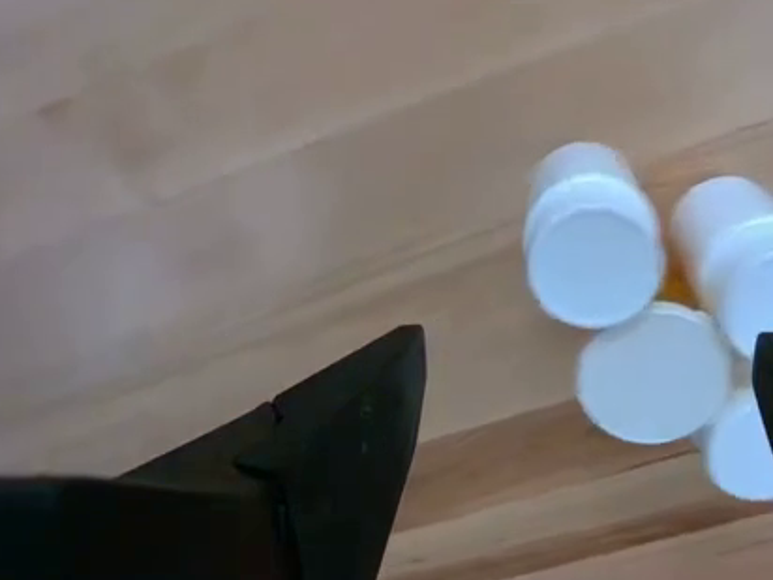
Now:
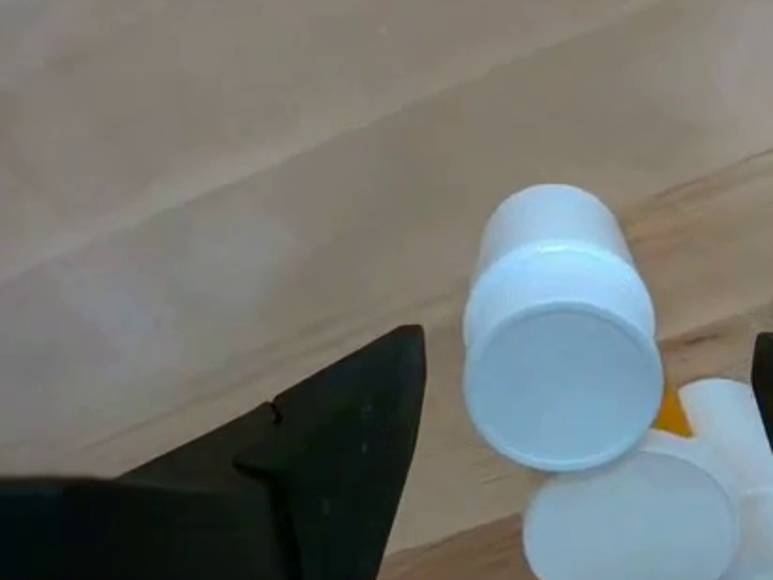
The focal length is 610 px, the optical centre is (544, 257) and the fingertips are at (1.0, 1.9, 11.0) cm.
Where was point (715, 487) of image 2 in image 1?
[709, 336]
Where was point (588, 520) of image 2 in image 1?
[619, 367]
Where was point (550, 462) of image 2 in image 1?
[597, 318]
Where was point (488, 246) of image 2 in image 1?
[544, 179]
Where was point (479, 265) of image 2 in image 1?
[531, 197]
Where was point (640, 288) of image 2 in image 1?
[648, 211]
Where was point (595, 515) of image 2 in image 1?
[624, 363]
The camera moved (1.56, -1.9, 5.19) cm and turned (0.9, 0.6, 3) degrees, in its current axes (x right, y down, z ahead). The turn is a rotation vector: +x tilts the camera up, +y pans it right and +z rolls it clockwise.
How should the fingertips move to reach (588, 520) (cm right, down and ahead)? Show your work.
In image 1: (619, 367)
Lens distortion: small
With the camera's turn undone = (619, 367) rotated by (-0.9, -0.6, -3) degrees = (619, 373)
Shift in y = 373 - 520 = -147 px
Pixels from centre = 373 - 257 = 116 px
Depth = (focal length × move down - pixels from centre × move ahead) / shift = (610 × (-1.9) - 116 × 5.19) / (-147) = (-1159 - 602.04) / (-147) = -1761.04 / (-147) = 12.0 cm
Right of the camera = (x - centre x) × depth / focal length = (588 - 544) × 12.0 / 610 = 0.9 cm
Down from the camera = (y - centre y) × depth / focal length = (520 - 257) × 12.0 / 610 = 5.2 cm
Offset = (right, down, depth) - fingertips = (0.9, 5.2, 12.0) - (1.0, 1.9, 11.0) = (-0.1, 3.3, 1.0) cm
Between the fingers? no
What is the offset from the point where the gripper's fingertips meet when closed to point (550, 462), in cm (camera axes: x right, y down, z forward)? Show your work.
In image 1: (597, 318)
Lens distortion: small
With the camera's turn undone = (597, 318) rotated by (-0.9, -0.6, -3) degrees = (594, 325)
Shift in y = 325 - 462 = -137 px
Pixels from centre = 325 - 257 = 68 px
Depth = (focal length × move down - pixels from centre × move ahead) / shift = (610 × (-1.9) - 68 × 5.19) / (-137) = (-1159 - 352.92) / (-137) = -1511.92 / (-137) = 11.0 cm
Right of the camera = (x - centre x) × depth / focal length = (550 - 544) × 11.0 / 610 = 0.1 cm
Down from the camera = (y - centre y) × depth / focal length = (462 - 257) × 11.0 / 610 = 3.7 cm
Offset = (right, down, depth) - fingertips = (0.1, 3.7, 11.0) - (1.0, 1.9, 11.0) = (-0.9, 1.8, 0.0) cm
Between the fingers? maybe
